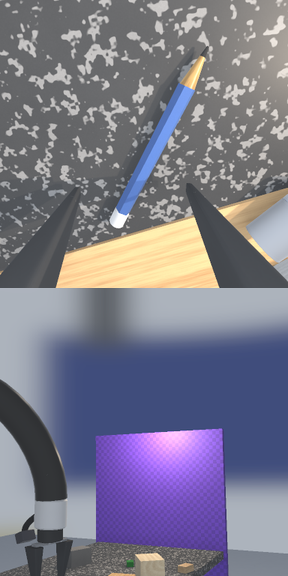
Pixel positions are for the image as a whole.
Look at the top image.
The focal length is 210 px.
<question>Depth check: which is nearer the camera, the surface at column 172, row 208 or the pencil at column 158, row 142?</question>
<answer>The pencil at column 158, row 142.</answer>
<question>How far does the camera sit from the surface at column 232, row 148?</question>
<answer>13.6 cm.</answer>
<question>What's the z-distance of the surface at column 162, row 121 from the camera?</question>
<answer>11.8 cm.</answer>
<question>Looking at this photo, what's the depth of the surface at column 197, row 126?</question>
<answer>12.9 cm.</answer>
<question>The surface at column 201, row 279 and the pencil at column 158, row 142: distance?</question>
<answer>13.3 cm.</answer>
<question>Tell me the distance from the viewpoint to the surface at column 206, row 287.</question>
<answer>18.2 cm.</answer>
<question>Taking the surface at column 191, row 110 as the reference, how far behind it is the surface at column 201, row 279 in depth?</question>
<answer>5.3 cm.</answer>
